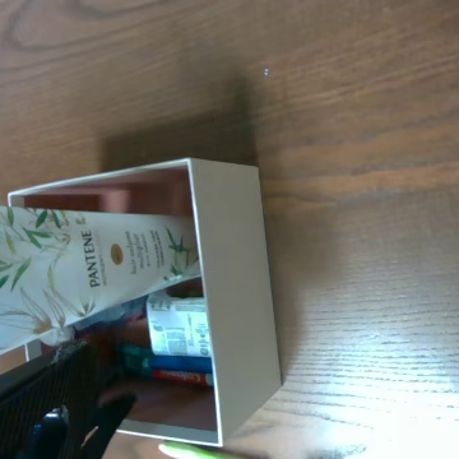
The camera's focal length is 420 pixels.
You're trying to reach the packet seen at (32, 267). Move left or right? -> Left.
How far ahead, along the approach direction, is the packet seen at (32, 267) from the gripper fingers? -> 10.9 centimetres.
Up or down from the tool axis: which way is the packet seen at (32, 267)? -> Down.
